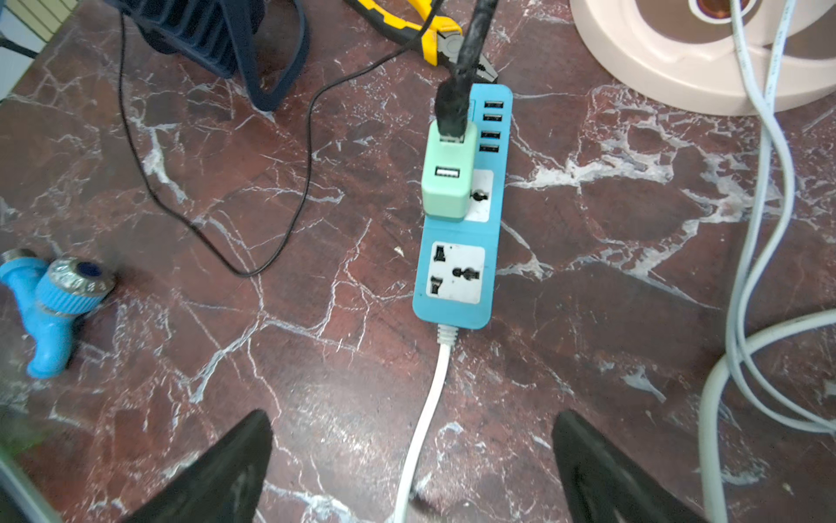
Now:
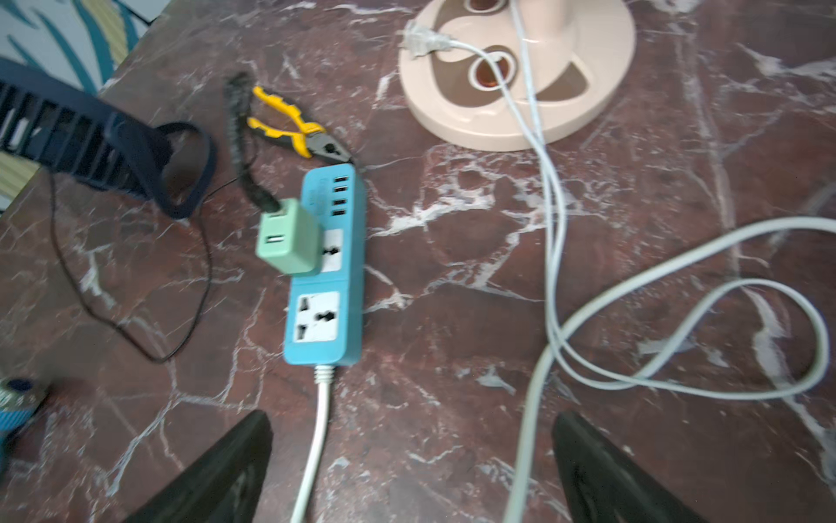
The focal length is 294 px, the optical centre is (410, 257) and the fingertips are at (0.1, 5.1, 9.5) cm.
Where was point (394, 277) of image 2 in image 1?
[533, 241]
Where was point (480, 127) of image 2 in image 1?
[683, 73]
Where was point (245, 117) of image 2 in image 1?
out of view
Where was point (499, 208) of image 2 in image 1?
[678, 186]
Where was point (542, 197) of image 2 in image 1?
[742, 184]
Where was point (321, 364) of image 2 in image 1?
[449, 325]
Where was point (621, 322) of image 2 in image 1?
[809, 354]
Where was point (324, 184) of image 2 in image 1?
[473, 107]
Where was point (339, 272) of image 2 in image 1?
[487, 225]
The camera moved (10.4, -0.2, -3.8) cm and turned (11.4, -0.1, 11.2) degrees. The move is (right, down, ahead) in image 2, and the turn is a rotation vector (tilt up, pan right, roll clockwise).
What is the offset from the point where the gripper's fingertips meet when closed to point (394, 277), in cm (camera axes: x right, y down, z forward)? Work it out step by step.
Same point in image 1: (533, 241)
Lens distortion: small
With the camera's turn undone = (533, 241) rotated by (-11.4, 0.1, -11.2) degrees = (534, 276)
Parallax in x = 534 − 394 = 140 px
Pixels from centre = 534 − 410 = 124 px
Depth = (focal length × move right − pixels from centre × move ahead) ÷ parallax = (294 × 10.4 − 124 × (-3.8)) ÷ 140 = (3057.6 − (-471.2)) ÷ 140 = 3528.8 ÷ 140 = 25.2 cm
Right of the camera = (x − centre x) × depth ÷ focal length = (394 − 410) × 25.2 ÷ 294 = -1.4 cm
Down from the camera = (y − centre y) × depth ÷ focal length = (277 − 257) × 25.2 ÷ 294 = 1.7 cm
From the fingertips = (right, down, depth) − fingertips = (-1.4, 1.7, 25.2) − (0.1, 5.1, 9.5) = (-1.5, -3.4, 15.7) cm
Between the fingers? no
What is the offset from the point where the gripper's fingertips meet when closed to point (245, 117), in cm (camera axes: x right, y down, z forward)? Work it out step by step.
Same point in image 1: out of view, so can't triangulate
Estimated depth ≈ 15.7 cm
Right of the camera ≈ -8.8 cm
Down from the camera ≈ -7.0 cm
From the fingertips = (right, down, depth) − fingertips = (-8.8, -7.0, 15.7) − (0.1, 5.1, 9.5) = (-8.9, -12.1, 6.2) cm
Between the fingers? no
